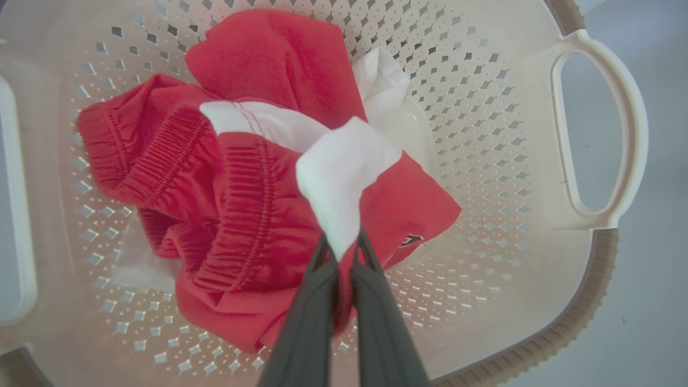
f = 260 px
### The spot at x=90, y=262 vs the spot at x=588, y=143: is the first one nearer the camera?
yes

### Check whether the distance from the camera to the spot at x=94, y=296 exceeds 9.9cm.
yes

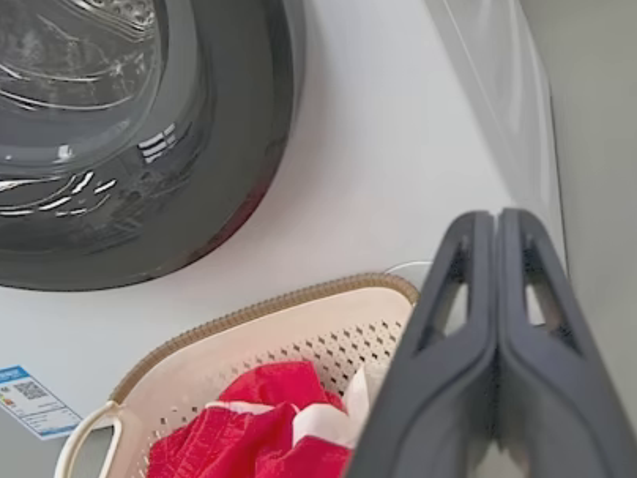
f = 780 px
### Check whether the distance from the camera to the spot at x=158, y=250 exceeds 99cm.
no

